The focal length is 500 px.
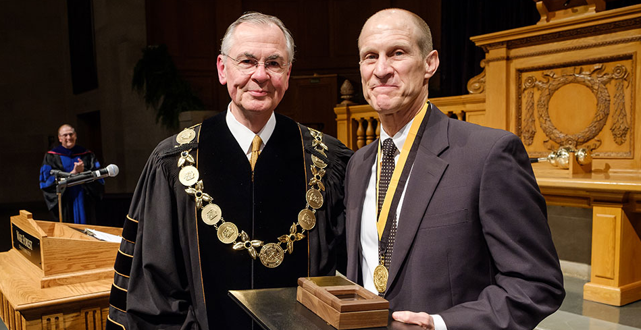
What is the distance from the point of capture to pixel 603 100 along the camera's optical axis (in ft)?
13.5

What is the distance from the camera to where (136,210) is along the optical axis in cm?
200

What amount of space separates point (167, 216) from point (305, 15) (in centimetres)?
968

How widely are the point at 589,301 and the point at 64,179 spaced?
4.02 m

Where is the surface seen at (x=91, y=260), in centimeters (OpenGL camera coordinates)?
(-121, -51, -263)

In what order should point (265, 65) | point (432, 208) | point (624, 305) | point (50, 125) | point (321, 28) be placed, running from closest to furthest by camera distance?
point (432, 208) → point (265, 65) → point (624, 305) → point (321, 28) → point (50, 125)

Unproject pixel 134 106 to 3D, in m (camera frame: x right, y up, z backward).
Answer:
(-4.08, 1.29, -10.89)

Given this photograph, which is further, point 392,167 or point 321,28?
point 321,28

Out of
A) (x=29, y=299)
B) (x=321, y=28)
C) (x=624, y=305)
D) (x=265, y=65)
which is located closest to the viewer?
(x=265, y=65)

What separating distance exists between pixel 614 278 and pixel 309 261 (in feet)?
8.71

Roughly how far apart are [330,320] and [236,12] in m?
10.7

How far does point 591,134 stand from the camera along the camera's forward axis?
419cm

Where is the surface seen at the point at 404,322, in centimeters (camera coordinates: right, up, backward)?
(20, -38, -120)

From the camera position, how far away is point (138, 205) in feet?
6.55

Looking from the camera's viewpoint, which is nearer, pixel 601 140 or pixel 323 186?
pixel 323 186

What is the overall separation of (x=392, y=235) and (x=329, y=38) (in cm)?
977

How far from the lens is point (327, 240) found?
210 cm

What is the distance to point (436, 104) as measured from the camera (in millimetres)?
5472

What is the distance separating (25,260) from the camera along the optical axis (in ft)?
9.36

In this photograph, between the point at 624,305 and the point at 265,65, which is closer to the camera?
the point at 265,65

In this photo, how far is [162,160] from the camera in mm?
1996

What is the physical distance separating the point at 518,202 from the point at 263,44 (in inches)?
42.5

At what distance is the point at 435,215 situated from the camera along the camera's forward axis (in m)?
1.49
